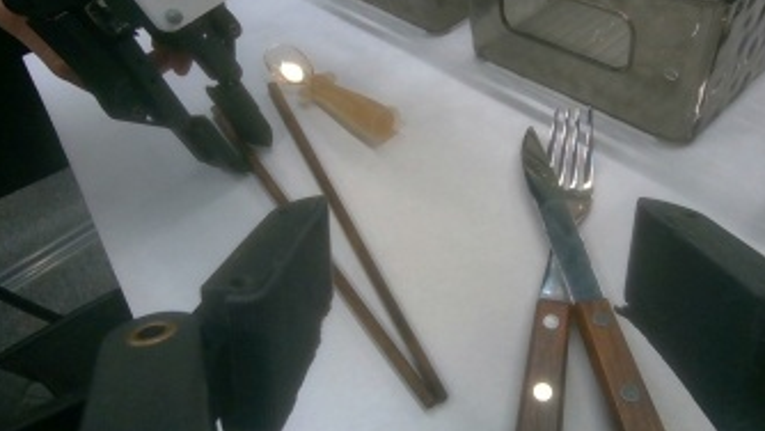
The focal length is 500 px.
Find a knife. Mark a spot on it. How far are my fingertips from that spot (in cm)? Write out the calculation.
Where the fingertips would meet: pixel (474, 224), depth ~ 11.2 cm
Knife: pixel (608, 351), depth ~ 17.1 cm
Forward = object depth - fingertip depth = 17.1 - 11.2 = 5.9 cm
Right of the fingertips ~ 5.1 cm
Down from the fingertips ~ 4.7 cm
Straight-line distance = sqrt(forward**2 + right**2 + down**2) = sqrt(5.9**2 + 5.1**2 + 4.7**2) = 9.1 cm
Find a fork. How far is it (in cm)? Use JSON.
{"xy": [571, 131], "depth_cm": 26.5}
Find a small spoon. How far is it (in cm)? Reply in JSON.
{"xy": [369, 120], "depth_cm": 28.8}
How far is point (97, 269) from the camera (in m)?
1.11
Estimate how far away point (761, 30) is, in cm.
23.5
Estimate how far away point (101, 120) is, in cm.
34.9
